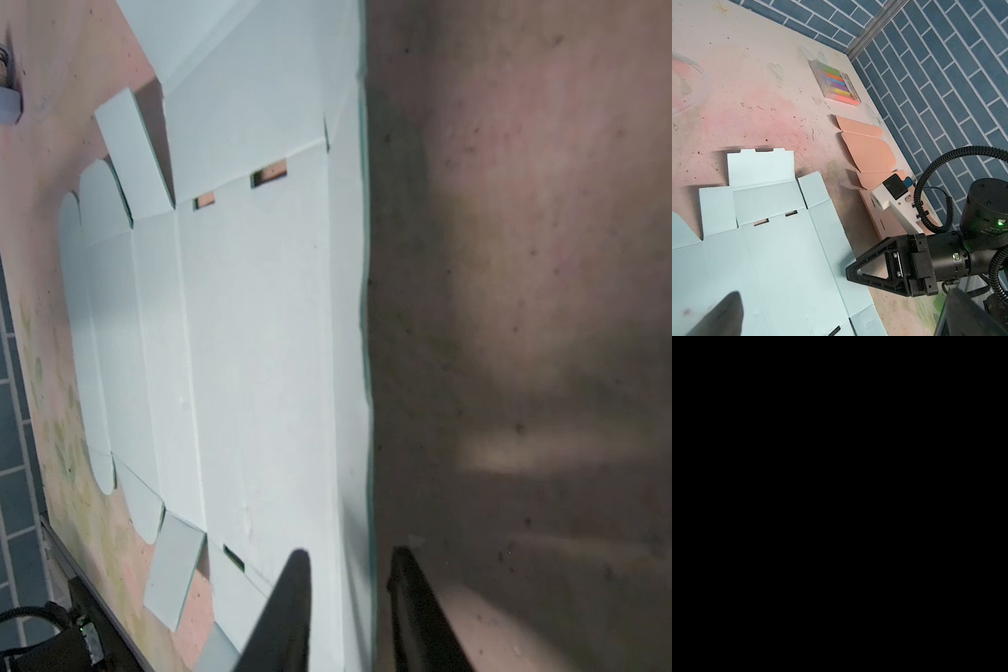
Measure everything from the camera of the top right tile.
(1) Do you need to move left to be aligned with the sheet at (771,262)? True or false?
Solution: true
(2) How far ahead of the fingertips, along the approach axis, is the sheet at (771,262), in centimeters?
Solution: roughly 13.8cm
